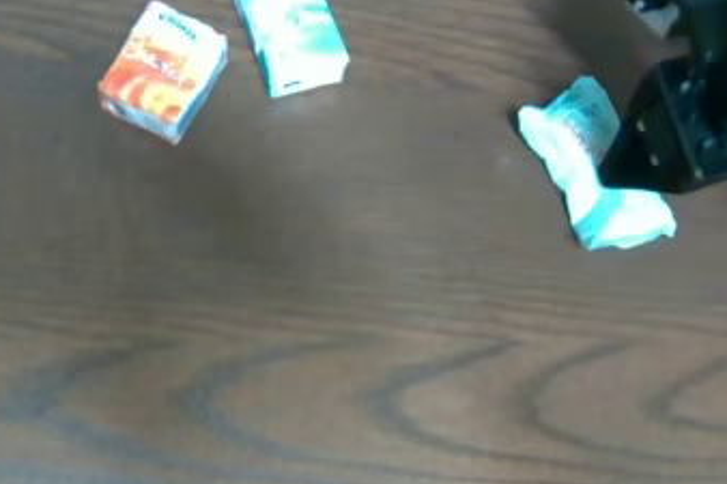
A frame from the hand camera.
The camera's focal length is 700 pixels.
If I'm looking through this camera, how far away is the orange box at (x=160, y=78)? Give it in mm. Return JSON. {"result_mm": 414}
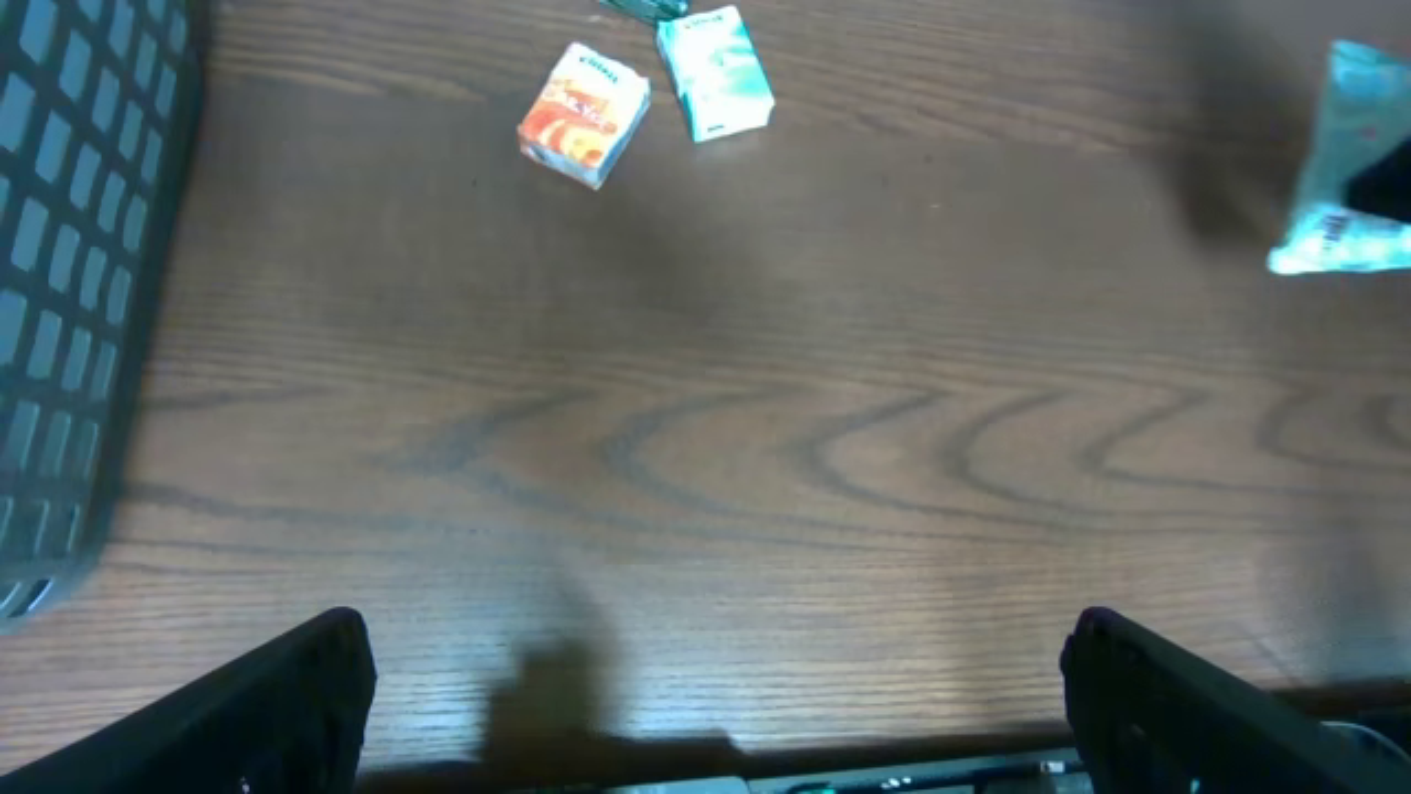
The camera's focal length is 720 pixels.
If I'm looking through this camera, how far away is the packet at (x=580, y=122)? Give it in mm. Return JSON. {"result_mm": 414}
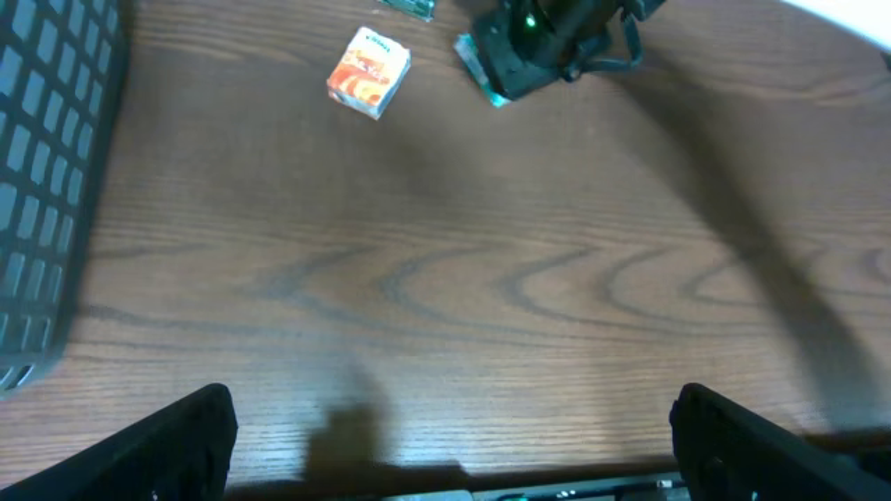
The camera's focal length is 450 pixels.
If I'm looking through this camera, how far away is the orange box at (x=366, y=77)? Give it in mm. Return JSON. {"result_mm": 414}
